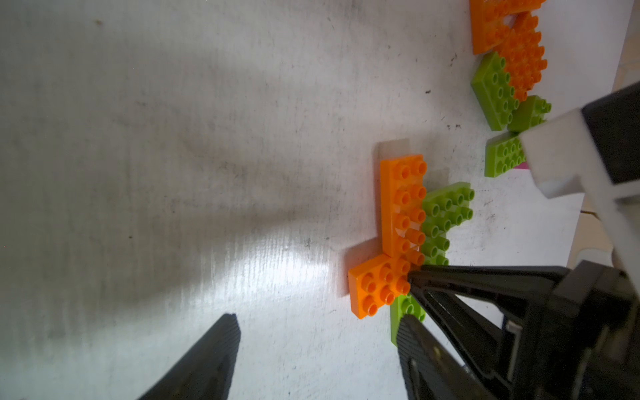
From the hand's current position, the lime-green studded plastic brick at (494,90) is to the right.
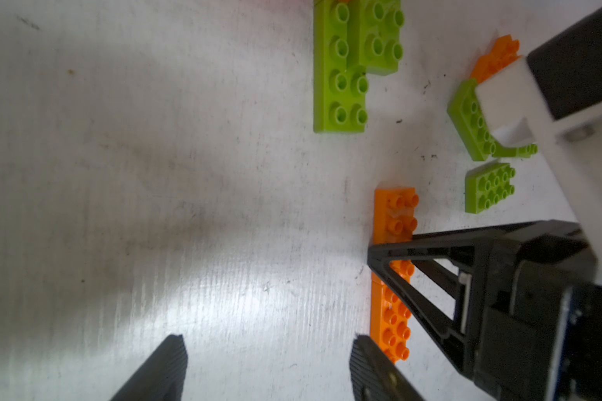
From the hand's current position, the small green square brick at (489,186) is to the right.
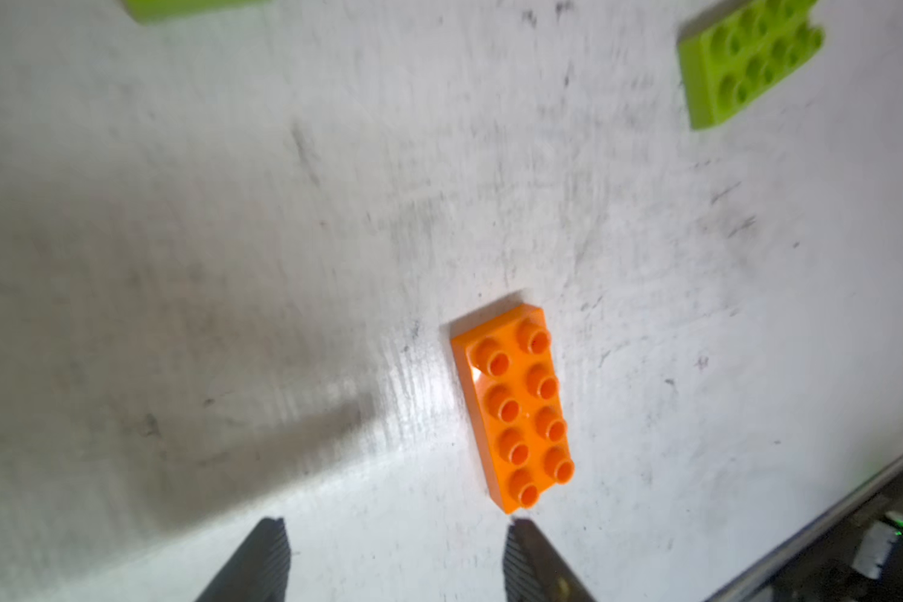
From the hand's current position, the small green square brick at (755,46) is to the right.
